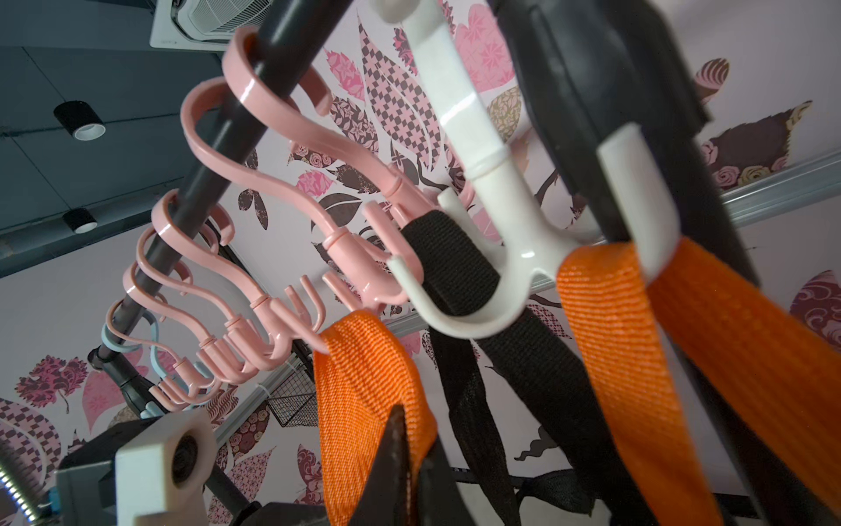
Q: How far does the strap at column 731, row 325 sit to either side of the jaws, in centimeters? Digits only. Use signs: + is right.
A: 8.1
